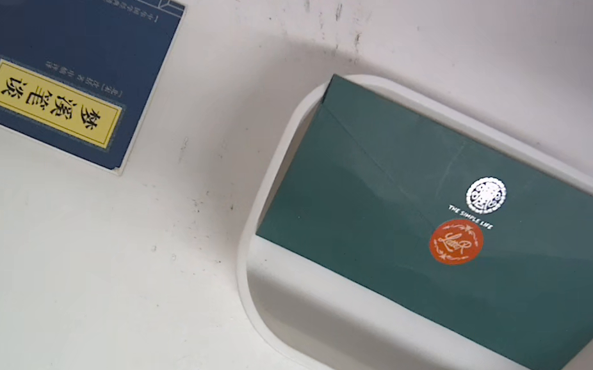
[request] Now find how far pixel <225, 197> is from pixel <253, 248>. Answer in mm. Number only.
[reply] 39
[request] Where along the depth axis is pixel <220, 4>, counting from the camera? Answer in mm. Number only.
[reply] 335
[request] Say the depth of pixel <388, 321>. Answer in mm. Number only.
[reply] 313
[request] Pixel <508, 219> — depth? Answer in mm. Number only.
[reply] 278
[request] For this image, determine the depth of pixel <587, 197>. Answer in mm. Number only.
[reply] 278
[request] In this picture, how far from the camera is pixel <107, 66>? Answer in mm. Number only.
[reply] 291
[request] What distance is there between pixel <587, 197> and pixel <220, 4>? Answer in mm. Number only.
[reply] 262
